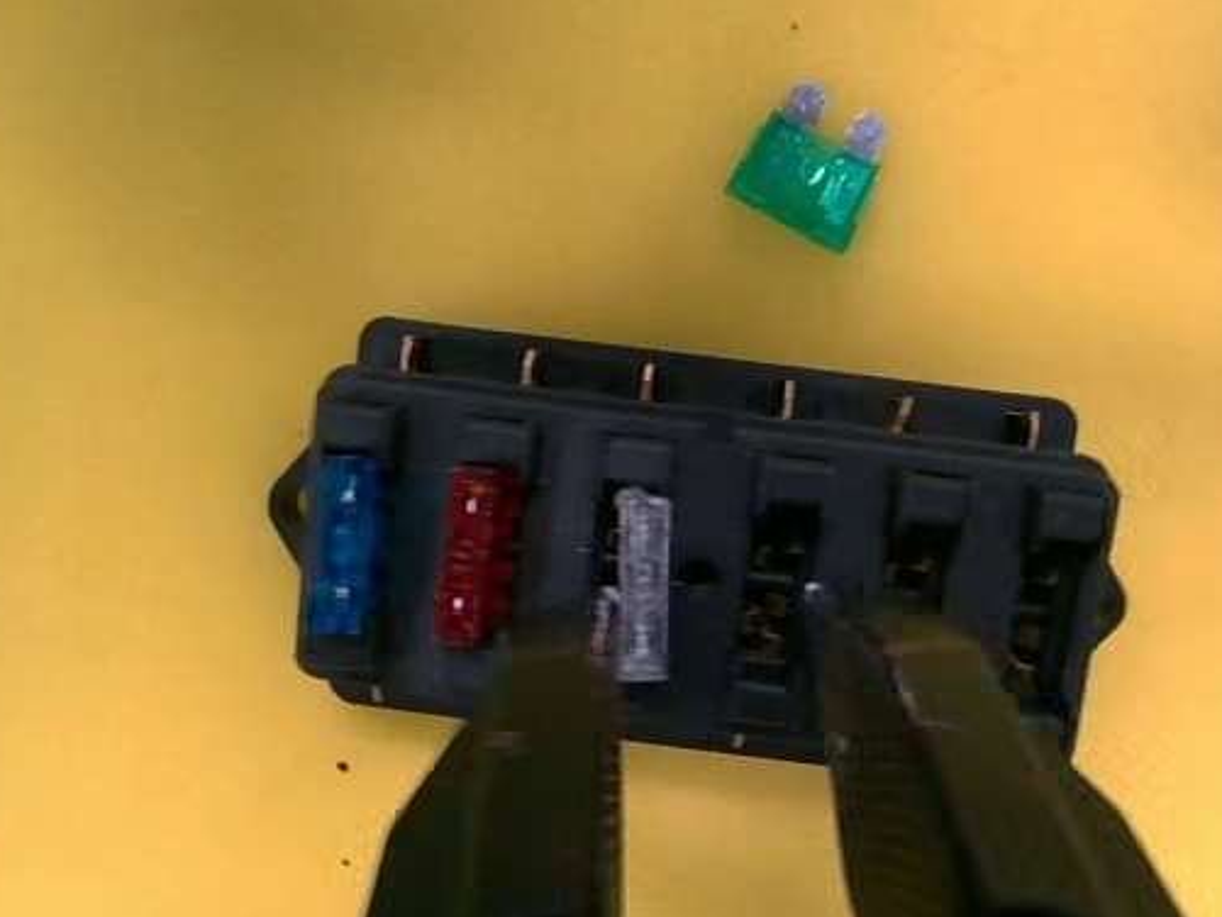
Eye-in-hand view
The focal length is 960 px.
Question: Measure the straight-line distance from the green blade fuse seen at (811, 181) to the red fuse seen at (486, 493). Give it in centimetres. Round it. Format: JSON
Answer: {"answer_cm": 6}

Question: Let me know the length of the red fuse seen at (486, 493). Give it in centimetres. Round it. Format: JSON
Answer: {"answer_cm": 2}

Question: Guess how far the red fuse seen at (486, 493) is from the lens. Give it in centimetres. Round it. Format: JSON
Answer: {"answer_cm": 10}

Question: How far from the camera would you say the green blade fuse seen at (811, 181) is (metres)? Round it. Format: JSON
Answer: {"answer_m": 0.12}

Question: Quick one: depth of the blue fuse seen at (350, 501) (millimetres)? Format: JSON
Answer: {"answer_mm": 104}

